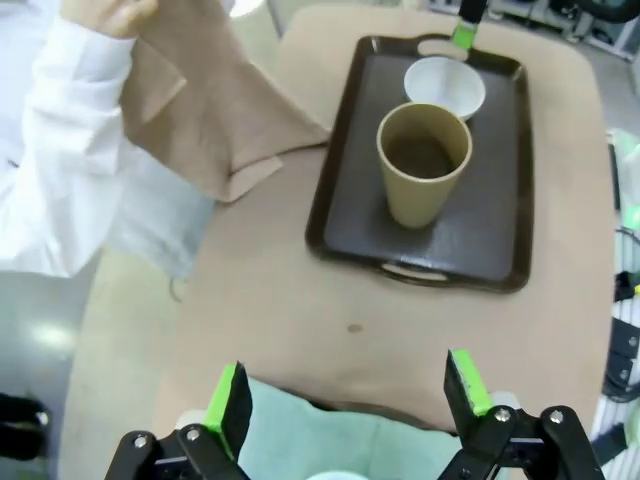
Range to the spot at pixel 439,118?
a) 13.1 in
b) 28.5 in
a

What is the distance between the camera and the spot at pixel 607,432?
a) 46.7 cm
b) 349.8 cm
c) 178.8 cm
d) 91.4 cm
a

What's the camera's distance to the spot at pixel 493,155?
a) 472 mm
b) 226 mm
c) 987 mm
a

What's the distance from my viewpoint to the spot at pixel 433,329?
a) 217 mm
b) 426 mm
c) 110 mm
b

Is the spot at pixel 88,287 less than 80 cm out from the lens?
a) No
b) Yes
a

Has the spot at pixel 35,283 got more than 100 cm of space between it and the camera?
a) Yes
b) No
a

